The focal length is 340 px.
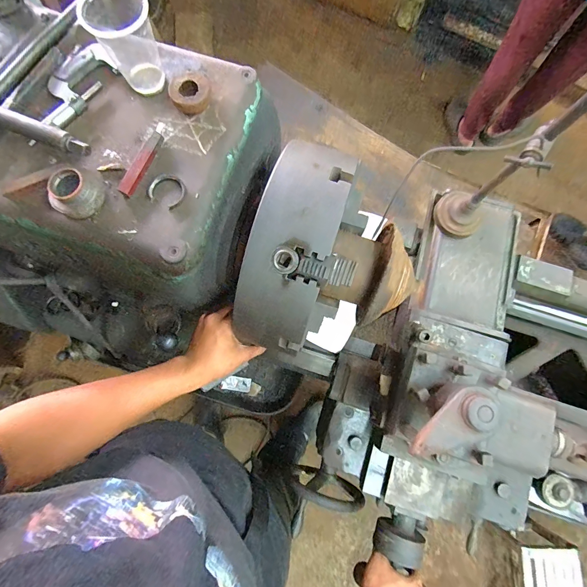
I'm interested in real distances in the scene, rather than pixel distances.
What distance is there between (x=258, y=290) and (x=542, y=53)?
1455 millimetres

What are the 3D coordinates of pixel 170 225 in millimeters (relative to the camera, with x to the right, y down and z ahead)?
(-142, -78, 388)

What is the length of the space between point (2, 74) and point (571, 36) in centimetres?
155.4

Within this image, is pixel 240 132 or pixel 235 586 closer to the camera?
pixel 235 586

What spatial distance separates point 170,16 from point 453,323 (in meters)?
2.009

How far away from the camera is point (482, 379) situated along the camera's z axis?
448 mm

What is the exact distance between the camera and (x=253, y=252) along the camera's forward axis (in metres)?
0.368

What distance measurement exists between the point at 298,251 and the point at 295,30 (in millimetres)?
1821

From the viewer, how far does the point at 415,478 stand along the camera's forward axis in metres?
0.560

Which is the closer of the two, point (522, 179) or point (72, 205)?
point (72, 205)

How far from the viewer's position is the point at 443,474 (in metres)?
0.564

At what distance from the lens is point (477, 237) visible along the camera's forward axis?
64.5 cm

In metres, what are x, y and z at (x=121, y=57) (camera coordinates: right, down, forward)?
(-0.211, -0.290, 0.413)

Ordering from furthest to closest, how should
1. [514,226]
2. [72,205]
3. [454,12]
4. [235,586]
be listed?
1. [454,12]
2. [514,226]
3. [72,205]
4. [235,586]

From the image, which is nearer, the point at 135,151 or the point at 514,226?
the point at 135,151

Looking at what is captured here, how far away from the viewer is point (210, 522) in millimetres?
335

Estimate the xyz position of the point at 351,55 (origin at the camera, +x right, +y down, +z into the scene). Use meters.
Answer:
(0.291, -1.185, 1.674)

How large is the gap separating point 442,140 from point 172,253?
5.277ft

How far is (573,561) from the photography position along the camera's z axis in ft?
3.421

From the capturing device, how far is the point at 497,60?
3.986ft

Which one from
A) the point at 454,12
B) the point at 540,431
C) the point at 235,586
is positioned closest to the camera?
the point at 235,586

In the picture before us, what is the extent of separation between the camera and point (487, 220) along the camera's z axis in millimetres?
646

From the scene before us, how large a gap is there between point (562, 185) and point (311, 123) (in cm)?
121.6
